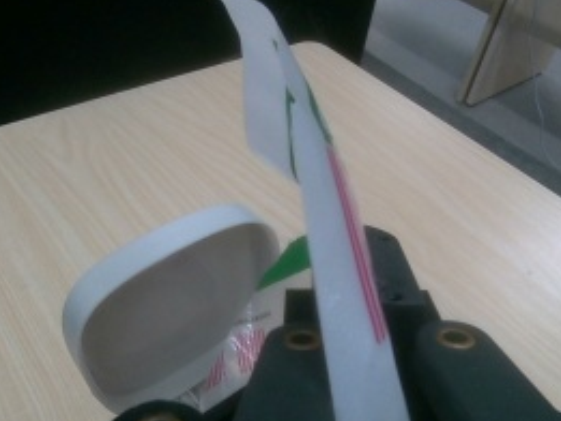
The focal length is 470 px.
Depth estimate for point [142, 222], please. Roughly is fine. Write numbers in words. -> Three hundred eighty-one millimetres.
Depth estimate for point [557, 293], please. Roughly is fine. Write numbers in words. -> Three hundred sixty-two millimetres.
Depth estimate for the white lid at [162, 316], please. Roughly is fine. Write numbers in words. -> One hundred forty-nine millimetres.
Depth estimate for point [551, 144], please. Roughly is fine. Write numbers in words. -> One thousand six hundred ninety-four millimetres.
